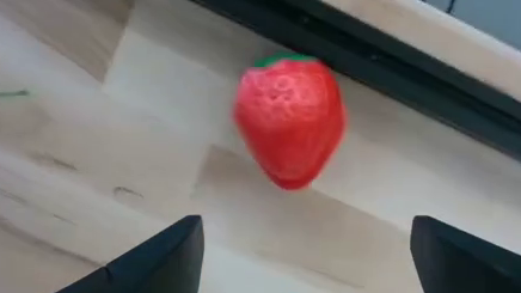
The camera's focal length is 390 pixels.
the large red strawberry at [289, 108] camera distance:
136mm
the large red strawberry at [289, 108] grip opening:
38mm
